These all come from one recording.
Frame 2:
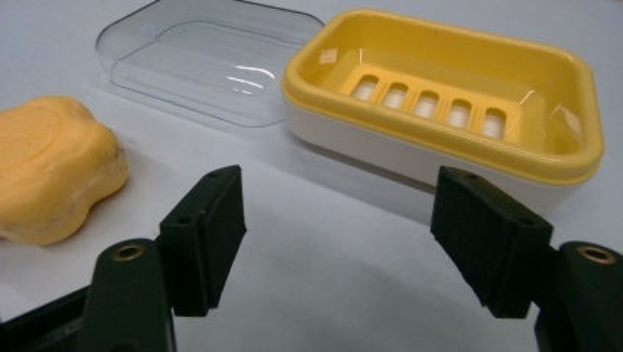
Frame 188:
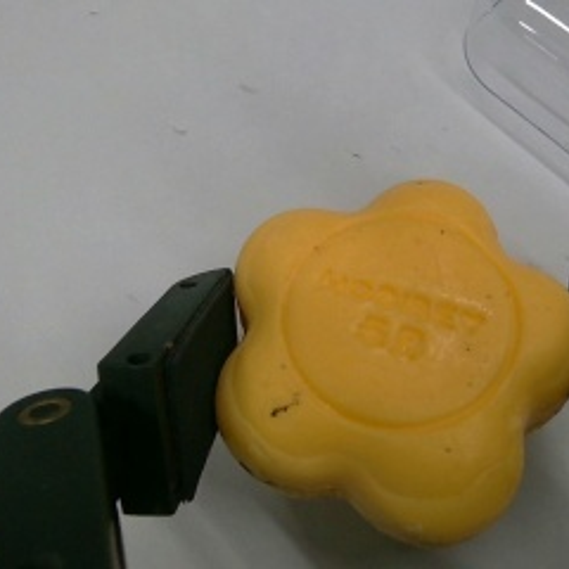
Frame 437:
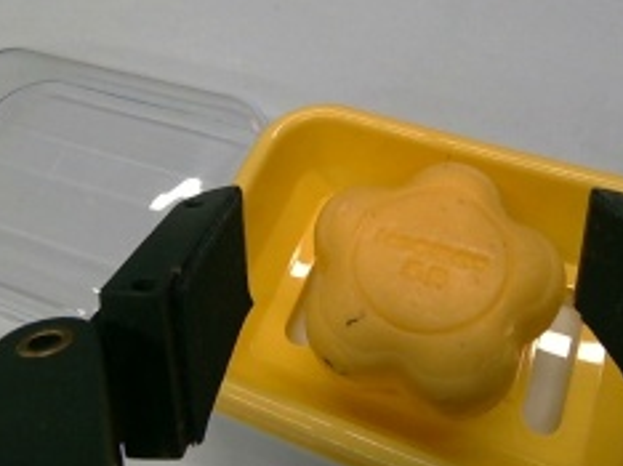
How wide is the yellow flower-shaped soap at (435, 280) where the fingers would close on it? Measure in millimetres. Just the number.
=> 60
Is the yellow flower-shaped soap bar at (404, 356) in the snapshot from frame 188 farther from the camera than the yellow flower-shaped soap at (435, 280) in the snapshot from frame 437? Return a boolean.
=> False
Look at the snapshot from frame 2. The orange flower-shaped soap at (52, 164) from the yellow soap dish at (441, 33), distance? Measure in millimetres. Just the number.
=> 188
